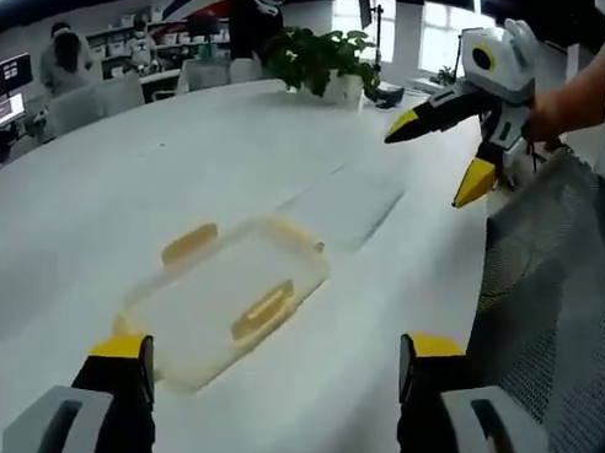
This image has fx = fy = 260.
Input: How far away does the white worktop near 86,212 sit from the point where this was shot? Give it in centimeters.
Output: about 28.3 centimeters
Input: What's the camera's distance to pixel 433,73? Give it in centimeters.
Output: about 391.8 centimeters
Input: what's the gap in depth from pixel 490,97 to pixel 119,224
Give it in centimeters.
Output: about 6.9 centimeters
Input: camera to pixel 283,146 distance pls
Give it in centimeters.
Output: about 47.3 centimeters
